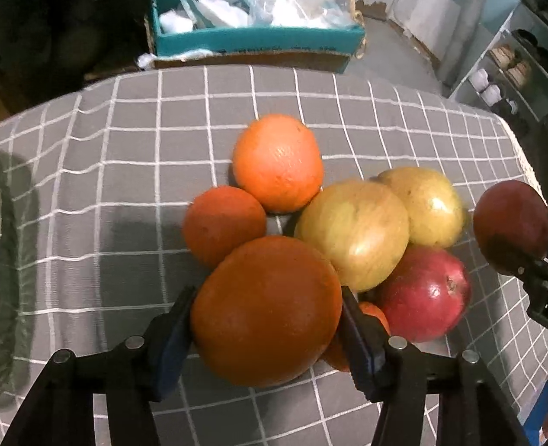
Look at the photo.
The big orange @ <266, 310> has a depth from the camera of 80 millimetres.
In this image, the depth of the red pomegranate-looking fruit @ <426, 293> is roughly 134 millimetres.
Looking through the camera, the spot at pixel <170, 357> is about 72 millimetres away.
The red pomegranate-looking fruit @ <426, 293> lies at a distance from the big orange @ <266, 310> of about 107 millimetres.
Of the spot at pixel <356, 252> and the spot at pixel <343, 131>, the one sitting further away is the spot at pixel <343, 131>.
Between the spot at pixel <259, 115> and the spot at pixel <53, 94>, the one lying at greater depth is the spot at pixel <53, 94>.
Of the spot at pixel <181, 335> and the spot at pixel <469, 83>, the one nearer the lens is the spot at pixel <181, 335>.
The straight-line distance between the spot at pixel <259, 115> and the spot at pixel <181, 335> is 185 millimetres.
